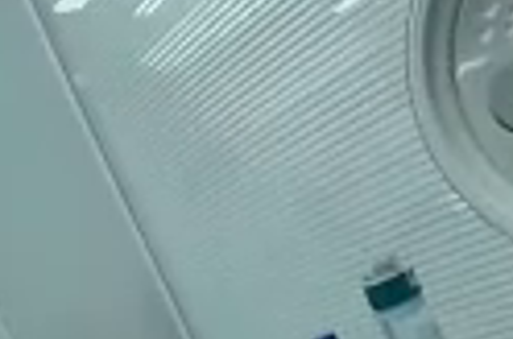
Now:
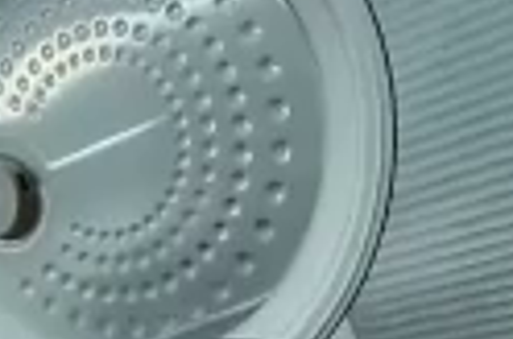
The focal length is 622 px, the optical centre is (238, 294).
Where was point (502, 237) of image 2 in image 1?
out of view
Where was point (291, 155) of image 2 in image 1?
out of view
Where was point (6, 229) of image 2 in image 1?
out of view
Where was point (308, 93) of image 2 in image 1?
out of view
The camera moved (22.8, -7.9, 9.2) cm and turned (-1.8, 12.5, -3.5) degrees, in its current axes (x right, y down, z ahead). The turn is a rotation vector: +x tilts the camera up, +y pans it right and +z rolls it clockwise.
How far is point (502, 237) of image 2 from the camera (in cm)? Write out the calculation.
In image 1: out of view, so can't triangulate
Depth ≈ 86.9 cm
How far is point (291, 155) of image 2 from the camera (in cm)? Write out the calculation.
In image 1: out of view, so can't triangulate
Depth ≈ 25.0 cm
